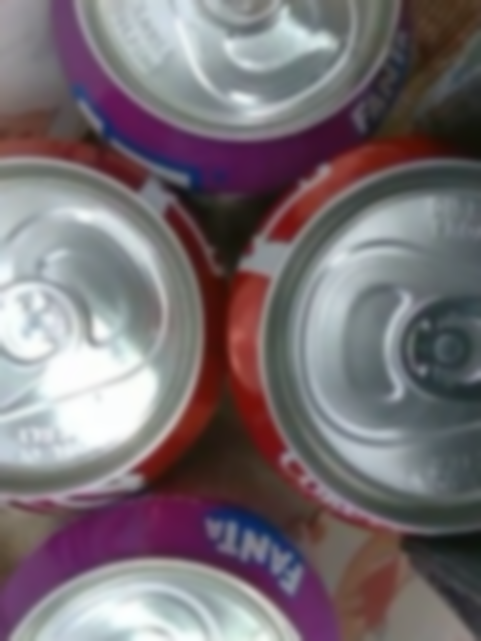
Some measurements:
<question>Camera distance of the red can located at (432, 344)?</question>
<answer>approximately 123 millimeters</answer>
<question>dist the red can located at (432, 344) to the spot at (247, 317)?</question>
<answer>approximately 27 millimeters</answer>
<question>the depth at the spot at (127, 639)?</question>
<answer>approximately 139 millimeters</answer>
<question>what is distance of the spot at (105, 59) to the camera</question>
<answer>approximately 140 millimeters</answer>
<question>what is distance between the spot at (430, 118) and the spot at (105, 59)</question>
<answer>approximately 51 millimeters</answer>
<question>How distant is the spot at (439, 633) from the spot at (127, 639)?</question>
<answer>approximately 68 millimeters</answer>
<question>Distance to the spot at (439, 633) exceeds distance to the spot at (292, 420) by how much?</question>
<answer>approximately 49 millimeters</answer>
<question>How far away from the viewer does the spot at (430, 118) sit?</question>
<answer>approximately 132 millimeters</answer>
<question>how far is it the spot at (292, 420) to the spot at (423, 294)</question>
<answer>approximately 26 millimeters</answer>
